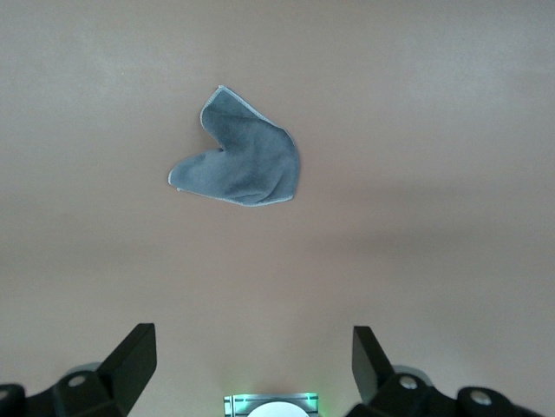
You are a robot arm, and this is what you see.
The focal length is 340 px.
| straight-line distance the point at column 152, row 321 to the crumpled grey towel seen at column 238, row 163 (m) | 0.348 |
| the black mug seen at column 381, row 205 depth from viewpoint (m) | Not in view. |
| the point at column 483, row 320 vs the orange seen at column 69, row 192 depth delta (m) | Can't see any orange. |
